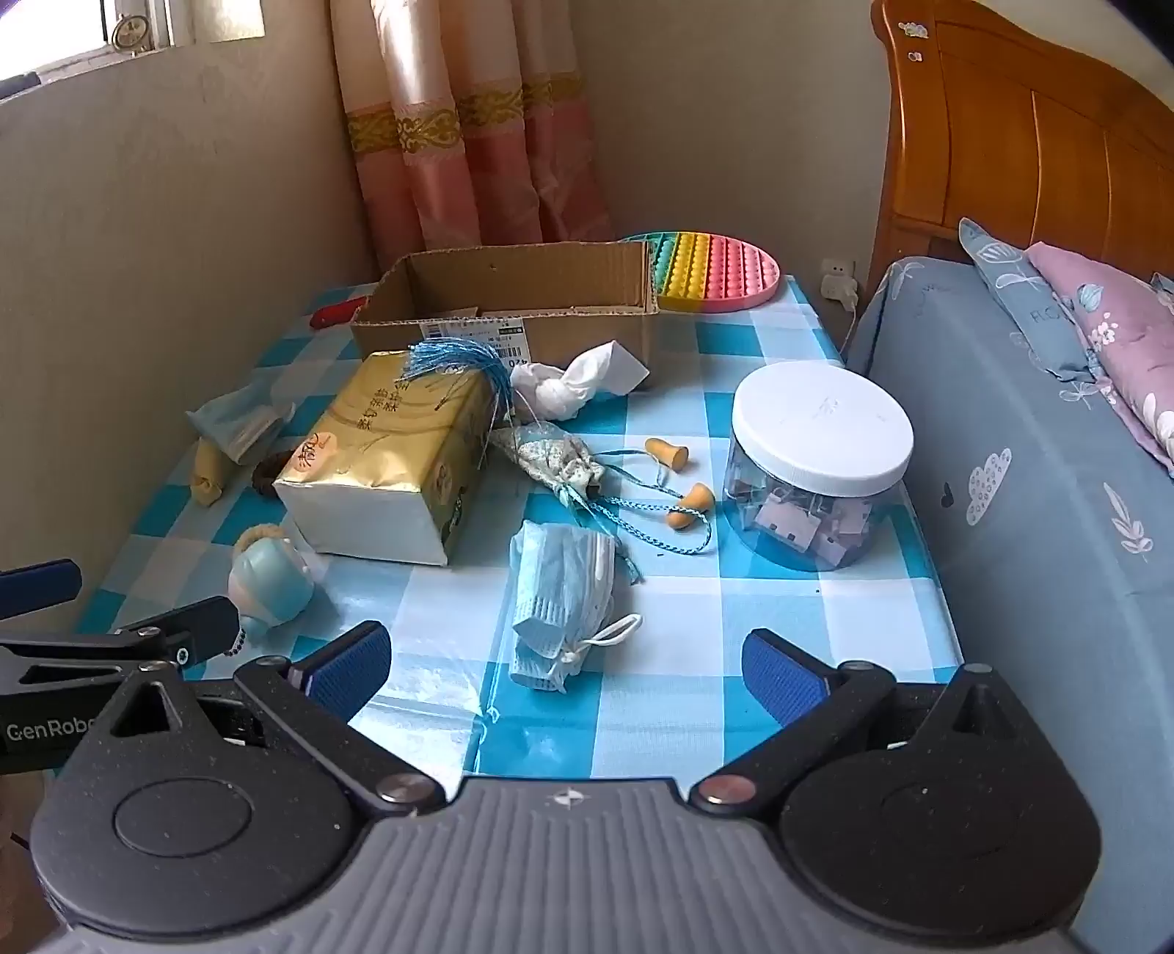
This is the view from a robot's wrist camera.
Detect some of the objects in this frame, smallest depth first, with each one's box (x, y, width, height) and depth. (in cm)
1. clear jar with white lid: [721, 362, 192, 210], 23.6 cm
2. blue face mask: [511, 521, 128, 170], 24.4 cm
3. light blue round toy: [227, 525, 88, 113], 24.7 cm
4. cardboard box: [274, 352, 218, 213], 26.2 cm
5. blue tassel: [402, 337, 110, 72], 32.1 cm
6. blue face mask: [188, 379, 106, 85], 34.9 cm
7. crumpled white tissue: [511, 341, 138, 79], 35.6 cm
8. cardboard box: [351, 242, 306, 127], 47.8 cm
9. colorful pop-it toy: [628, 232, 152, 81], 51.7 cm
10. pink curtain: [331, 0, 282, 268], 57.6 cm

